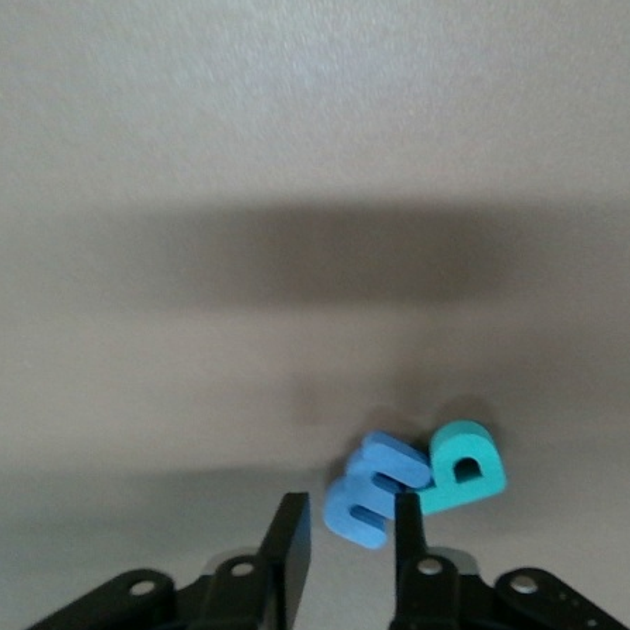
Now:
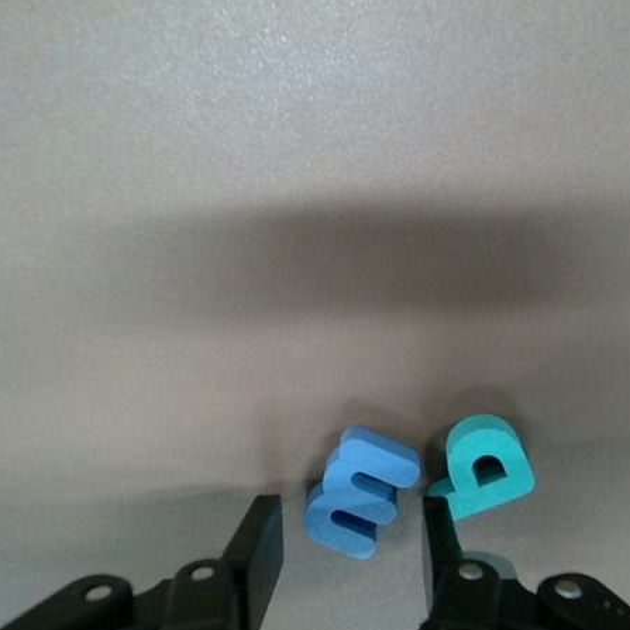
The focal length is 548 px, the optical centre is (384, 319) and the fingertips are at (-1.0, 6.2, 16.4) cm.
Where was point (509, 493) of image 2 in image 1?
[482, 492]
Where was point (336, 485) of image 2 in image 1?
[356, 483]
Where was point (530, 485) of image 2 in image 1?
[502, 485]
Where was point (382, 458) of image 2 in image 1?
[398, 460]
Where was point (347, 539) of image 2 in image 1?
[363, 531]
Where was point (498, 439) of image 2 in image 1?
[477, 442]
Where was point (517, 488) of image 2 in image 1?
[490, 487]
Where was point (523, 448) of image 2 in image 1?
[498, 452]
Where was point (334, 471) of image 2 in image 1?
[355, 469]
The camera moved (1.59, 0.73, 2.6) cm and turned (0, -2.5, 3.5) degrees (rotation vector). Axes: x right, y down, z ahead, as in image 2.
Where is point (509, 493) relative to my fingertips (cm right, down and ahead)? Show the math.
Match in image 1: (482, 492)
Lens distortion: small
Without the rotation = (482, 492) rotated by (0, 2.5, -3.5) degrees = (517, 487)
Parallax in x = 517 - 509 = 8 px, too small to triangulate
Estimated depth: about 15.1 cm
Right of the camera = (x - centre x) * depth / focal length = (509 - 384) * 15.1 / 548 = 3.4 cm
Down from the camera = (y - centre y) * depth / focal length = (493 - 319) * 15.1 / 548 = 4.8 cm
From the fingertips = (right, down, depth) - fingertips = (3.4, 4.8, 15.1) - (-1.0, 6.2, 16.4) = (4.4, -1.4, -1.3) cm
If I closed now, would that point be between the fingertips? maybe
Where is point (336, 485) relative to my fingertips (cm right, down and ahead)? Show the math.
Match in image 1: (356, 483)
Lens distortion: small
Without the rotation = (356, 483) rotated by (0, 2.5, -3.5) degrees = (390, 484)
Parallax in x = 390 - 336 = 54 px
Pixels from centre = 390 - 384 = 6 px
Depth = (focal length * move right - pixels from centre * move ahead) / parallax = (548 * 1.59 - 6 * 2.6) / 54 = (871.32 - 15.6) / 54 = 855.72 / 54 = 15.8 cm
Right of the camera = (x - centre x) * depth / focal length = (336 - 384) * 15.8 / 548 = -1.4 cm
Down from the camera = (y - centre y) * depth / focal length = (485 - 319) * 15.8 / 548 = 4.8 cm
From the fingertips = (right, down, depth) - fingertips = (-1.4, 4.8, 15.8) - (-1.0, 6.2, 16.4) = (-0.4, -1.4, -0.6) cm
If I closed now, would that point be between the fingertips? maybe
